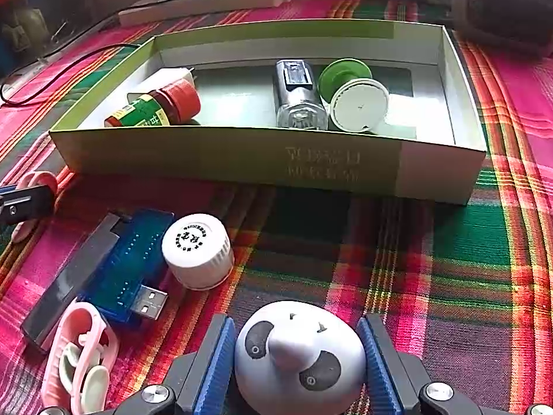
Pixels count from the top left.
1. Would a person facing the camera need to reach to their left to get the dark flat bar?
No.
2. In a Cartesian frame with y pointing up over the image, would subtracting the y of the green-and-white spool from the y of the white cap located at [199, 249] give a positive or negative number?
Negative.
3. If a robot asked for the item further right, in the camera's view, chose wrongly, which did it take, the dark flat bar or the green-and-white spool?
The dark flat bar.
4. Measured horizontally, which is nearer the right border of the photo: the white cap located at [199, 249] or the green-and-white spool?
The green-and-white spool.
